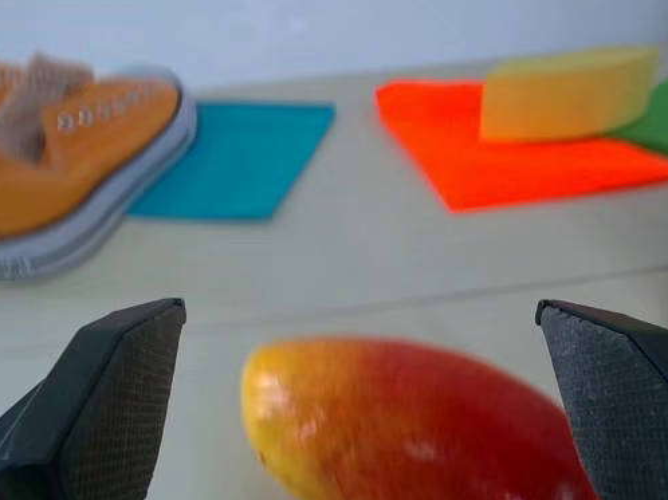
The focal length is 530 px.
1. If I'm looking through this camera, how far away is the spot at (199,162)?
39.5 cm
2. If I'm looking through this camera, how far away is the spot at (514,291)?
25.9 cm
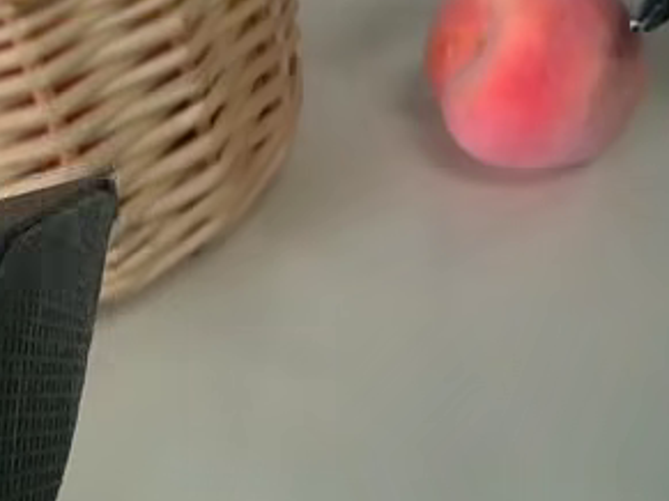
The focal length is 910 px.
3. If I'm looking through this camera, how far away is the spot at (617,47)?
26.8 cm
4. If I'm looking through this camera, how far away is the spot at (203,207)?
25.0 cm
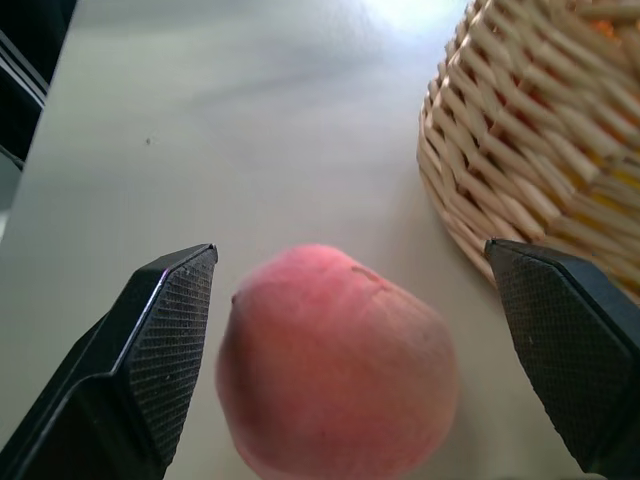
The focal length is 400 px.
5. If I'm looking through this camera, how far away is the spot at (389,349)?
9.1 cm
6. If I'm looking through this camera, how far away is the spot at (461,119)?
15.2 cm
